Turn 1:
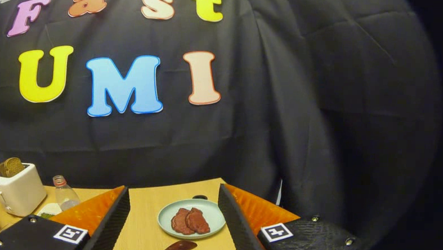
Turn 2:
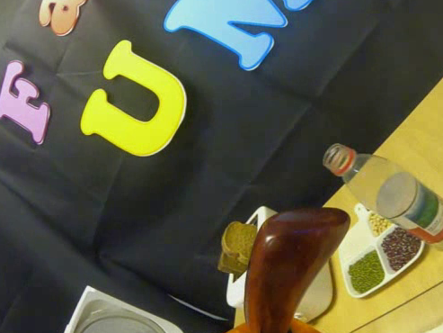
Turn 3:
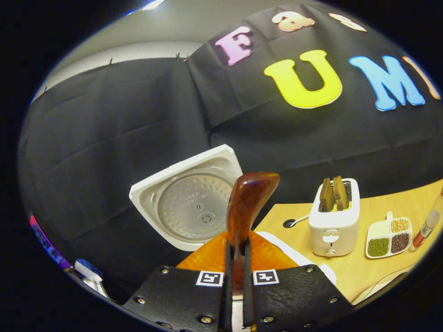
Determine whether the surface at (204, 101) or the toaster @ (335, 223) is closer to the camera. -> the toaster @ (335, 223)
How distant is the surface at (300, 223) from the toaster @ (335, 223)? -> 28.7 cm
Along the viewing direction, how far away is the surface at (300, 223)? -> 47.6 cm
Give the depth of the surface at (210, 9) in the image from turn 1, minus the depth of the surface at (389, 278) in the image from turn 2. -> 54.7 cm
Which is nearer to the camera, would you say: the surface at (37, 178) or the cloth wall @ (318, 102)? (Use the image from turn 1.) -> the surface at (37, 178)
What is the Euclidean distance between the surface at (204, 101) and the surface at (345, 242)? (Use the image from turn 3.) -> 103.9 cm
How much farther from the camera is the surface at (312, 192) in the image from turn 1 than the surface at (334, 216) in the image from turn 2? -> 62.4 cm
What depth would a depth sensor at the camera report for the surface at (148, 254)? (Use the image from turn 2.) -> 100.0 cm
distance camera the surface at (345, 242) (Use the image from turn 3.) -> 20.9 cm
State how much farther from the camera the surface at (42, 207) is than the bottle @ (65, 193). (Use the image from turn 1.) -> 6.1 cm
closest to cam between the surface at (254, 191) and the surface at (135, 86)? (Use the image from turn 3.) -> the surface at (254, 191)
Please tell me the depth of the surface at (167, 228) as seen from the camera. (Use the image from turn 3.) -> 27.0 cm
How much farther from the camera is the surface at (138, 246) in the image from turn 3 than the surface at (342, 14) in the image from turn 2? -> 15.3 cm
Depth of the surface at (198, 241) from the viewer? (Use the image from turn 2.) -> 94.6 cm
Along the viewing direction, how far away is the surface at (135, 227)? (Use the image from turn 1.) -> 40.4 cm
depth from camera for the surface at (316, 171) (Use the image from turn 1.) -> 71.3 cm
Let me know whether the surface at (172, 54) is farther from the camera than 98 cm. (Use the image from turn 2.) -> no
